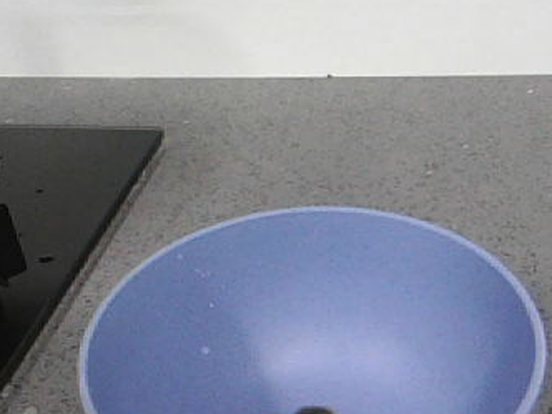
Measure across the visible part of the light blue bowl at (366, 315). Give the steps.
True size ~ 14.2 cm
Edge pixels: (80, 366), (542, 378)
Size in the image = sqrt((542 - 80)**2 + (378 - 366)**2) = 462 px
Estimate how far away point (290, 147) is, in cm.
53.5
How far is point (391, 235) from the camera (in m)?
0.319
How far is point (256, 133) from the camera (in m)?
0.553
